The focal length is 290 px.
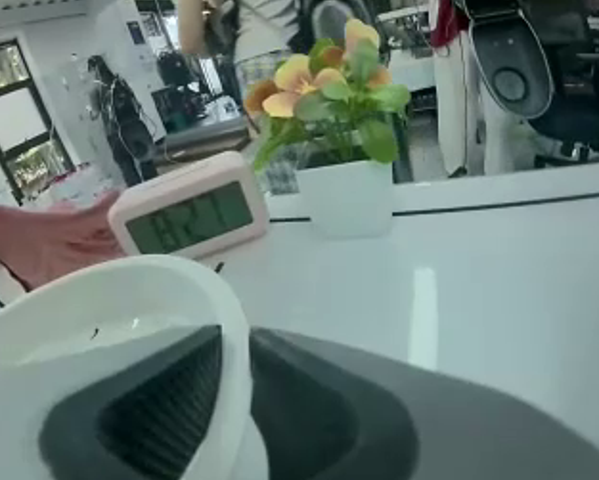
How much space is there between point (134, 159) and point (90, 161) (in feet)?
3.213

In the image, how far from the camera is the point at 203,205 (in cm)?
22.9

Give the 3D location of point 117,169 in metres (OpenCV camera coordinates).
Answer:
(-2.215, -0.830, 3.018)

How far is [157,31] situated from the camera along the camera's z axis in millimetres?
3869

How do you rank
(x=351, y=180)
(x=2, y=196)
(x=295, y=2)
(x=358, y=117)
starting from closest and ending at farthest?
(x=358, y=117)
(x=351, y=180)
(x=295, y=2)
(x=2, y=196)

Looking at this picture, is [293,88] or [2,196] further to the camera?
[2,196]

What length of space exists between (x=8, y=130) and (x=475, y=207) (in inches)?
177.95

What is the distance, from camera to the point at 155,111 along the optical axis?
4038 mm

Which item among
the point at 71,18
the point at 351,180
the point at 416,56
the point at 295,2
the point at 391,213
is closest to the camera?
the point at 351,180

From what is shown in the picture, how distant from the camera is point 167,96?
4.052 meters

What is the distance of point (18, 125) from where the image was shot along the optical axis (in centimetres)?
244.9

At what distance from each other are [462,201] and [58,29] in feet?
16.273

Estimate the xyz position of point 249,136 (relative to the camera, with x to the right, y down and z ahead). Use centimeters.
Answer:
(-57.7, -123.9, 328.7)

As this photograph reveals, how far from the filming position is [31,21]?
81.98 inches

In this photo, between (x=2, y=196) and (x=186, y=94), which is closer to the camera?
(x=2, y=196)

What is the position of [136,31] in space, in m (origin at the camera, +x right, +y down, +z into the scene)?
(-2.645, -3.515, 3.579)

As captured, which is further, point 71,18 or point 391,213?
point 71,18

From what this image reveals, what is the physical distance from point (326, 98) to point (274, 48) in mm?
577

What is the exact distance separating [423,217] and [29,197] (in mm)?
4361

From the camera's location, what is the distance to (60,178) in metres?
2.839

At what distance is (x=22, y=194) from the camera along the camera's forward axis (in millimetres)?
2624

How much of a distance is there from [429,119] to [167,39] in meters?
4.575

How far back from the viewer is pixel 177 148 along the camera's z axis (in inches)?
142.84
